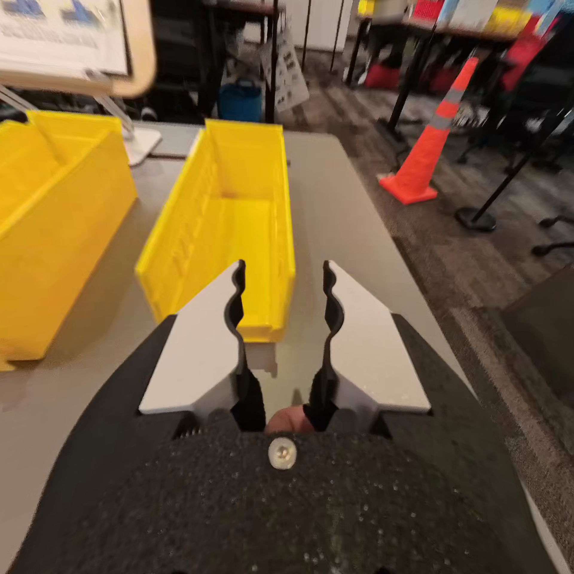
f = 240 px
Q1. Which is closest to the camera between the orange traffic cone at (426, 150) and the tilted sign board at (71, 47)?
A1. tilted sign board

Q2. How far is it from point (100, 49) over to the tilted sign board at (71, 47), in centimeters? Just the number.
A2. 3.4

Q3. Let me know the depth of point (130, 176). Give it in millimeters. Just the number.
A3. 347

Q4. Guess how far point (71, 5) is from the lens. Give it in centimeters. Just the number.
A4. 30.3

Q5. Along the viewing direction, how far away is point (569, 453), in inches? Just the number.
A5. 30.2

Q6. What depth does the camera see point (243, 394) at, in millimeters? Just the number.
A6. 77

